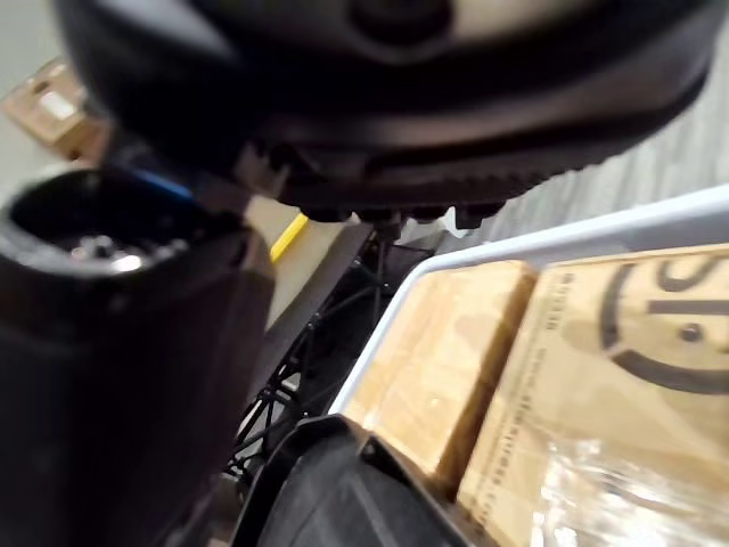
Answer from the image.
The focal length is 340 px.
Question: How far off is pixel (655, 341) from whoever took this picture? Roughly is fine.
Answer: It's 6 in away.

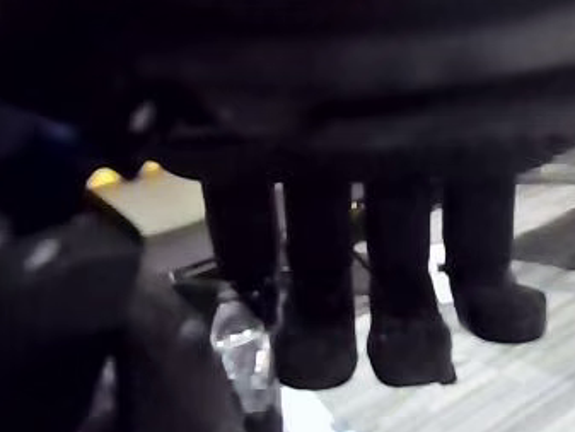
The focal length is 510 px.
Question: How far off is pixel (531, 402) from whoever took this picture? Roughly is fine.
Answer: It's 39 in away.

